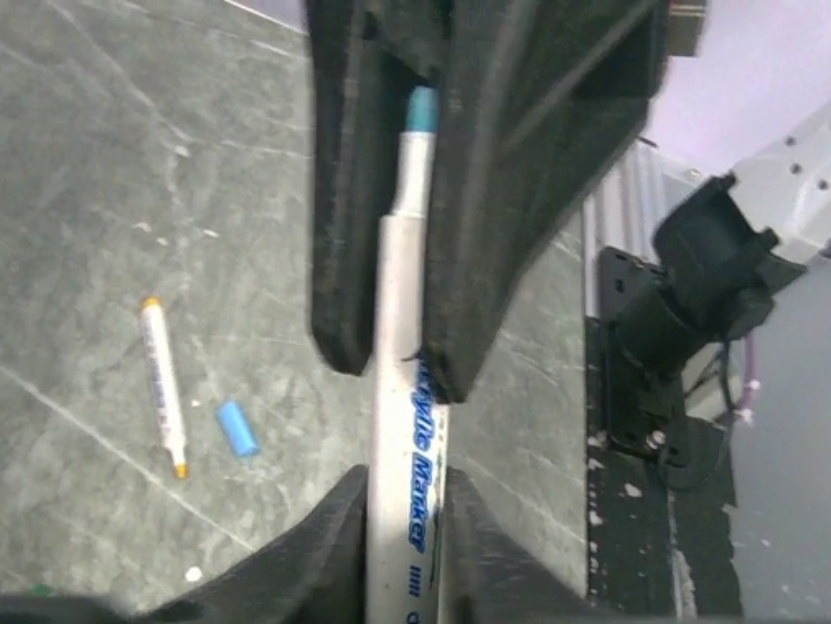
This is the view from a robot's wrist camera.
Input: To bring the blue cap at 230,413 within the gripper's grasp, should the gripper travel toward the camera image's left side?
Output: yes
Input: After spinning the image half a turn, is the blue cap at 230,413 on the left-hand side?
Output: no
